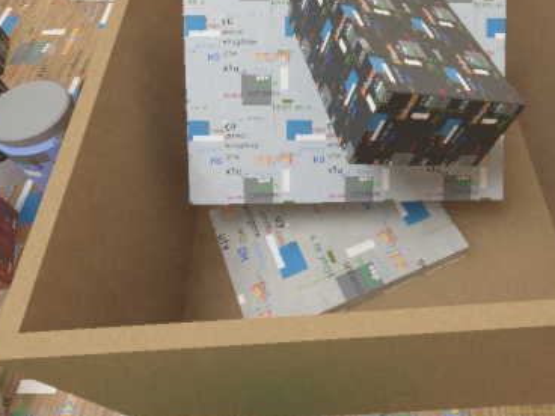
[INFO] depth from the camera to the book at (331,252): 46.6 centimetres
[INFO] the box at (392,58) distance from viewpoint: 29.4 centimetres
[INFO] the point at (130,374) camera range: 28.0 centimetres
